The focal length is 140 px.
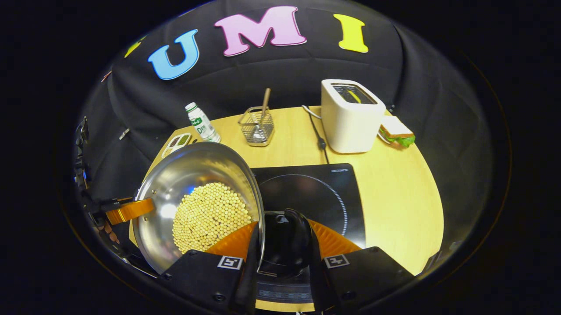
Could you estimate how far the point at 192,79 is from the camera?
495 mm

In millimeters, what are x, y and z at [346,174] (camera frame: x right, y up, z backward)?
(133, -32, -267)

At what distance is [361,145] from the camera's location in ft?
1.05

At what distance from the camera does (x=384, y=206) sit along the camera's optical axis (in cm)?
24.3

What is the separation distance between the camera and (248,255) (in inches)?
2.79

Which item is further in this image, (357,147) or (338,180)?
(357,147)

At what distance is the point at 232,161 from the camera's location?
0.17 metres

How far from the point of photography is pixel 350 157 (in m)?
0.35

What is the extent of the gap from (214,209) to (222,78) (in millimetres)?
653

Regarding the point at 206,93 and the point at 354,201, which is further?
the point at 206,93

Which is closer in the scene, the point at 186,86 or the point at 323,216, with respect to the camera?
the point at 323,216

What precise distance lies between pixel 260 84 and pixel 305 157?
0.47 metres

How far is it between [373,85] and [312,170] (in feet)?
2.29

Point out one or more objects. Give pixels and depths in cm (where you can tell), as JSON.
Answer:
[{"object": "wooden table", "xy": [394, 210], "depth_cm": 22.8}, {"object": "black induction cooktop", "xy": [316, 193], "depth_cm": 25.2}, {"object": "white toaster", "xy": [350, 118], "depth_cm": 25.7}, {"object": "sandwich", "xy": [396, 131], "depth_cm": 30.5}, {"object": "wire basket", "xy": [257, 127]}]

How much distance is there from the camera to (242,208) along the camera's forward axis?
181 millimetres

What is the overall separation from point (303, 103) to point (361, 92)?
1.321 ft

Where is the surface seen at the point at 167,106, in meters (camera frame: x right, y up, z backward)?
(-0.670, 0.367, -0.563)

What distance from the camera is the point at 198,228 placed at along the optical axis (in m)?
0.17
